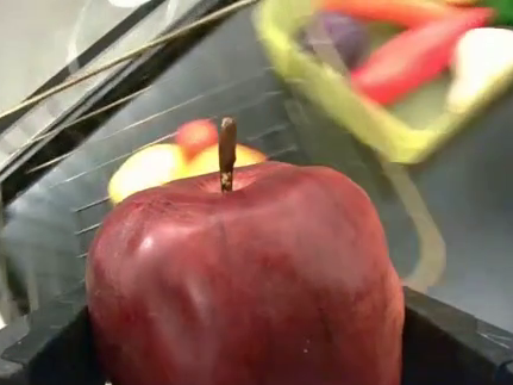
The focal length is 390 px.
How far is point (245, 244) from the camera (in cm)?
7.5
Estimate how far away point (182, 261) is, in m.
0.075
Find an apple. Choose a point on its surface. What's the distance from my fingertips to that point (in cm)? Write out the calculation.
Where the fingertips would meet: pixel (238, 286), depth ≈ 11.0 cm
Apple: pixel (242, 280), depth ≈ 7.4 cm
Ahead = object depth − fingertip depth = 7.4 − 11.0 = -3.6 cm
Right of the fingertips ≈ -0.2 cm
Down from the fingertips ≈ -0.7 cm
Total distance = √(ahead² + right² + down²) = √((-3.6)² + (-0.2)² + (-0.7)²) = 3.7 cm
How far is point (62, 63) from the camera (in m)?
1.645
